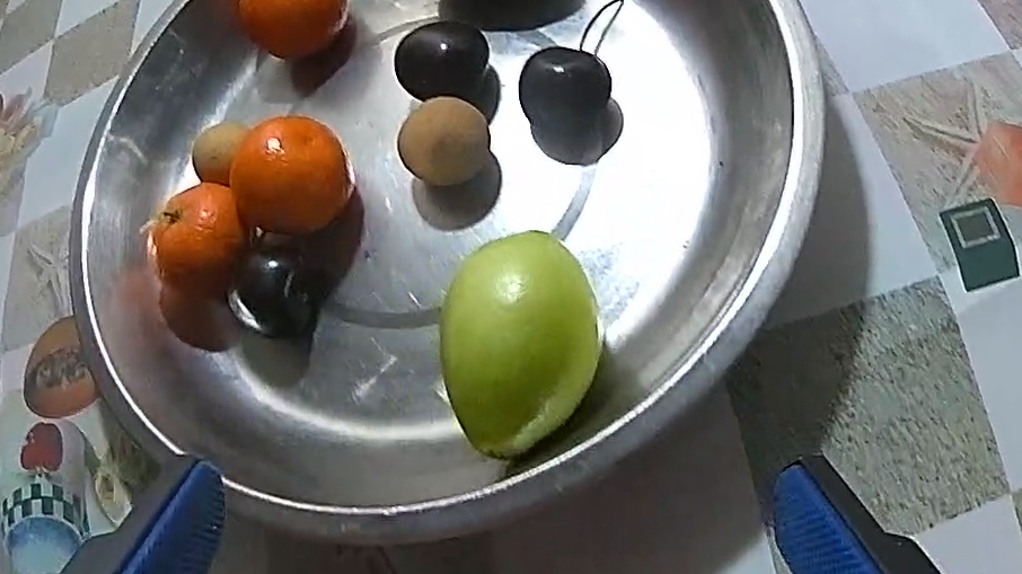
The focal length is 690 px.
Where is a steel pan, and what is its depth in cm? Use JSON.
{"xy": [736, 217], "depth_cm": 17.9}
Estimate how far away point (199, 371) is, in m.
0.202
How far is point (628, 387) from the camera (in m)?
0.168
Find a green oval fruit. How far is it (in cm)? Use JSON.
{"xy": [521, 329], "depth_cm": 15.0}
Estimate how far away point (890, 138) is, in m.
0.178
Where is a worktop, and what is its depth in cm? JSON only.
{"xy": [893, 397], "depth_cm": 15.3}
